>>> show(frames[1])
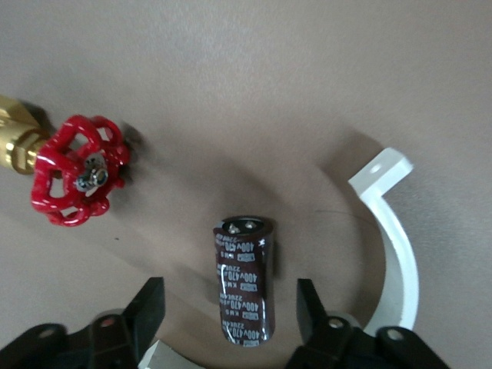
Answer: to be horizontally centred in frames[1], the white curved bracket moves left.
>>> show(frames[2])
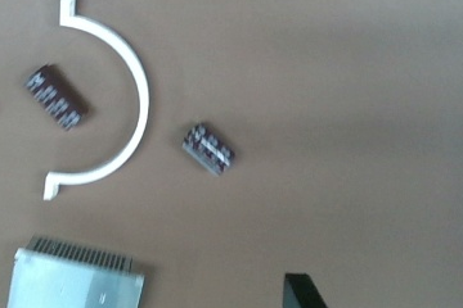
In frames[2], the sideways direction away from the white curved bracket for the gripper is right.
